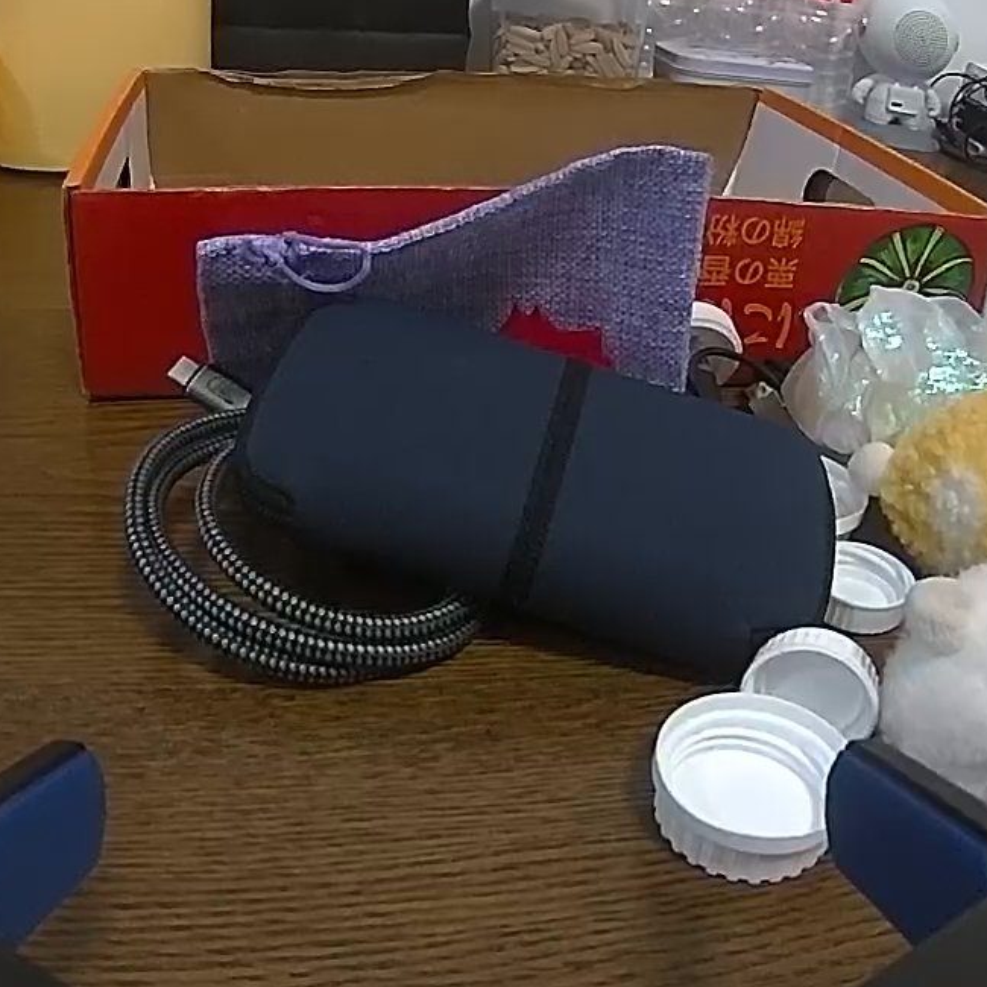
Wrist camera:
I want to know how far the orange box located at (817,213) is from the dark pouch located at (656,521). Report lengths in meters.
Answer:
0.172 meters
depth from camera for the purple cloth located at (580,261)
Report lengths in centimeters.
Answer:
32.3 centimeters
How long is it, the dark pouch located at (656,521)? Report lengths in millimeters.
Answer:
140 millimeters
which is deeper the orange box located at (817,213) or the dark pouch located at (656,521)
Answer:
The orange box
